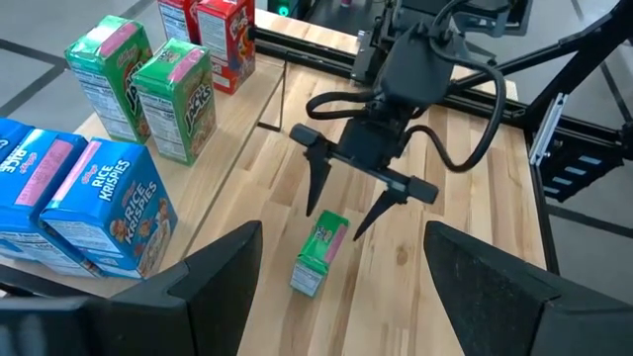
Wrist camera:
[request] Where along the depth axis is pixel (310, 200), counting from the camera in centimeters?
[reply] 39.7
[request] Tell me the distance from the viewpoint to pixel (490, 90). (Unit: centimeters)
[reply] 80.6
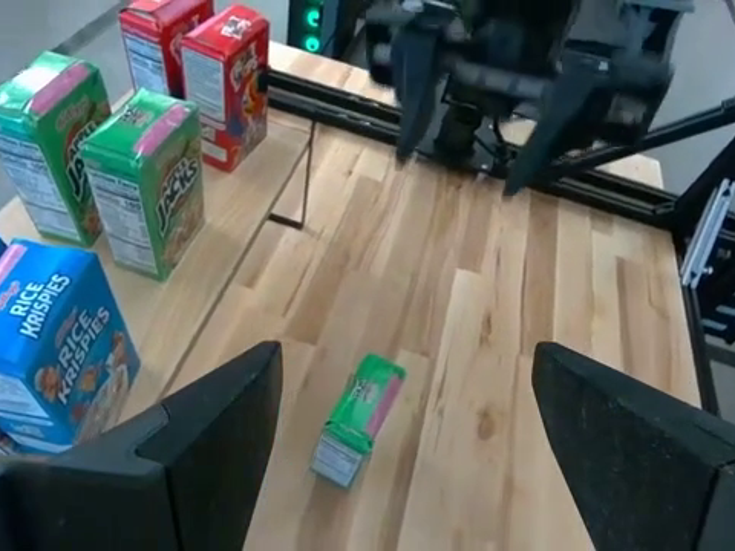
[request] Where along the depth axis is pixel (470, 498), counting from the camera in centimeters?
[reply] 47.2
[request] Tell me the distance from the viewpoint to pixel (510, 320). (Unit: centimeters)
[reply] 61.1
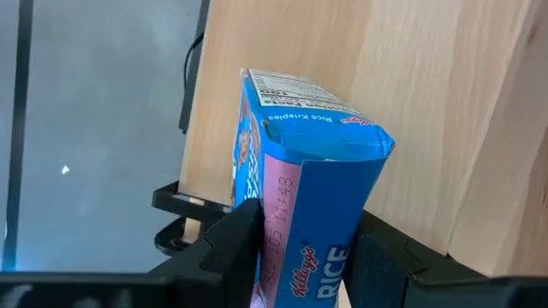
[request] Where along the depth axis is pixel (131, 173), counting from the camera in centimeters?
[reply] 138.9
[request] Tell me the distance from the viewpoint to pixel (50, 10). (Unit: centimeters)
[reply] 137.1
